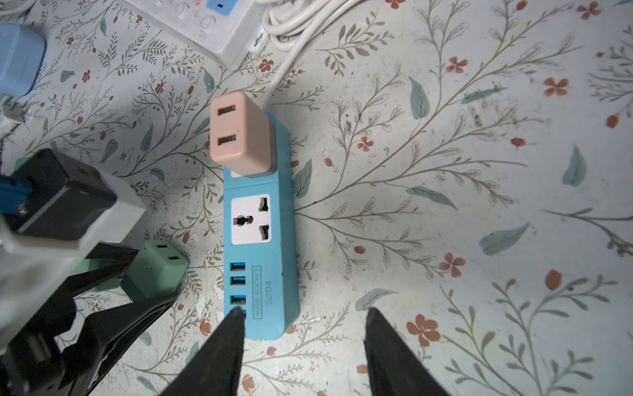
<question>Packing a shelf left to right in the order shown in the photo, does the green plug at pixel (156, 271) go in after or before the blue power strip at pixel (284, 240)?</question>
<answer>Before</answer>
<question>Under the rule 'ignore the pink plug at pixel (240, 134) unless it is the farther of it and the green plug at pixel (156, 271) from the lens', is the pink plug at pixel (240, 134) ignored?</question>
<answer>Yes</answer>
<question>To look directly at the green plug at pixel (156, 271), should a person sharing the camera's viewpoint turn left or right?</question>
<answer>Left</answer>
